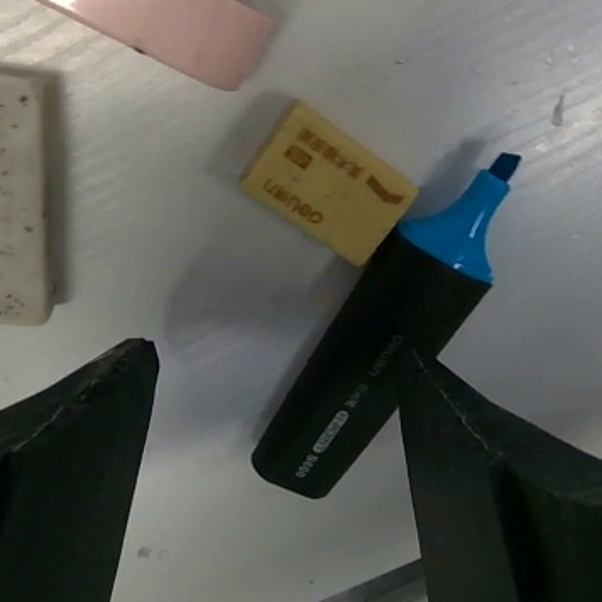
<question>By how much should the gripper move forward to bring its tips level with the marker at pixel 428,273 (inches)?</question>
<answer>0.5in</answer>
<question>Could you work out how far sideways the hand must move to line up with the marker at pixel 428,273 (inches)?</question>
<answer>1.4in right</answer>
